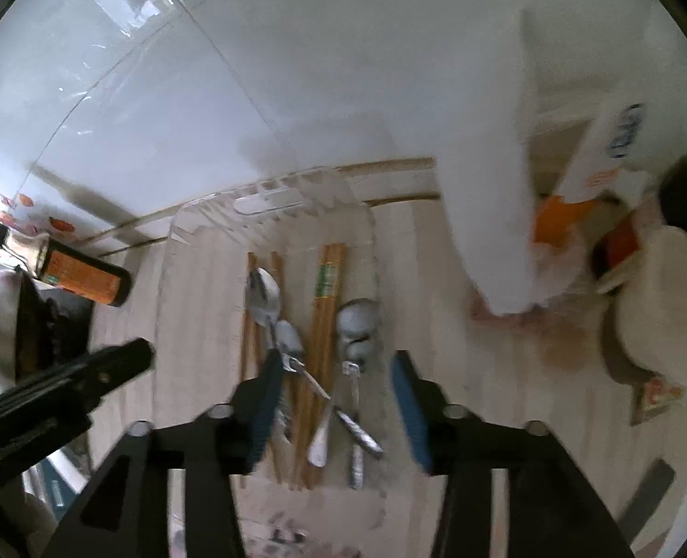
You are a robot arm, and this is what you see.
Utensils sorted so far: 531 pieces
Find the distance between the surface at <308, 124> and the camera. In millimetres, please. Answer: 197mm
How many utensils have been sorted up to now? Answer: 531 pieces
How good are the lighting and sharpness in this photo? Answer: Rather dim and slightly blurry
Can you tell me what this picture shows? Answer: A robot gripper is above a clear plastic tray of spoons, a fork and chopsticks on a wooden-looking surface, with assorted kitchen items around it and a pale tiled wall behind.
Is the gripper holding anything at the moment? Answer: No, its fingers are open with nothing gripped between them.
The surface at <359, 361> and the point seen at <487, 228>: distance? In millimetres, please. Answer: 155mm
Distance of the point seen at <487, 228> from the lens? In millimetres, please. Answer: 142mm
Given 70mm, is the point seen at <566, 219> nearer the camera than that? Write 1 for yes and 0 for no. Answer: 0
